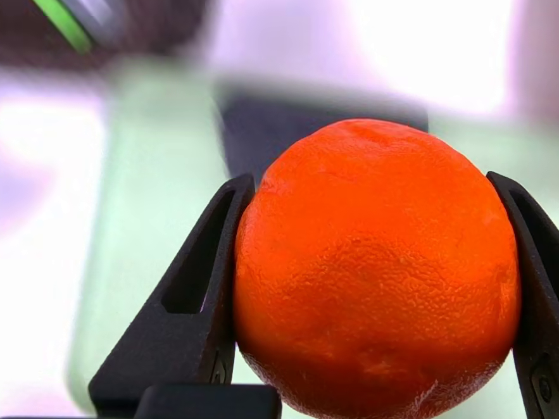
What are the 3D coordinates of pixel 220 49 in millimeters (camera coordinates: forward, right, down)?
(310, -42, -119)

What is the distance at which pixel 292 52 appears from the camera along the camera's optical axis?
28.9 centimetres

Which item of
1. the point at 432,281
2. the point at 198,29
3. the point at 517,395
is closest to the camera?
the point at 432,281

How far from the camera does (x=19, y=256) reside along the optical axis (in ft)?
1.246

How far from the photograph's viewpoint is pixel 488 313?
0.249 ft

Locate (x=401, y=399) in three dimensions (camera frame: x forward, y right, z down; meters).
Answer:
(0.076, 0.023, 0.036)

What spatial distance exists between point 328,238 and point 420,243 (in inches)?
0.70

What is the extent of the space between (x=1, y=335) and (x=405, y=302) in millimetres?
417

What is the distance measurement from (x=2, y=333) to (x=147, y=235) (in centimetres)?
17.1

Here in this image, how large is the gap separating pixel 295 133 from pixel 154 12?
0.589 ft

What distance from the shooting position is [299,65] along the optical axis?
11.32 inches

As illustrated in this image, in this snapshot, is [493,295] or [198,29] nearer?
[493,295]

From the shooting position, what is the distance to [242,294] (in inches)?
3.46

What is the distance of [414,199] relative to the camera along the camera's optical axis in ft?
0.261

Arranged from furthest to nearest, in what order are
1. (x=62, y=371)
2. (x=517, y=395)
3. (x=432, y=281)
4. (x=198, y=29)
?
(x=62, y=371), (x=198, y=29), (x=517, y=395), (x=432, y=281)

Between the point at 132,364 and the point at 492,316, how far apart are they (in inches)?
2.60

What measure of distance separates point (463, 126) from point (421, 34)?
6.7cm

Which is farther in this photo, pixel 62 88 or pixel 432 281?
pixel 62 88

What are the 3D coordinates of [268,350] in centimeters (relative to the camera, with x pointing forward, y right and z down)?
(8.4, -0.2, 2.8)

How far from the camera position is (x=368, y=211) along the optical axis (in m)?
0.079

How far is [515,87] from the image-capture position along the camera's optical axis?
0.772 feet

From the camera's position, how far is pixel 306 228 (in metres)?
0.082

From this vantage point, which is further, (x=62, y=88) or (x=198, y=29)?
(x=62, y=88)
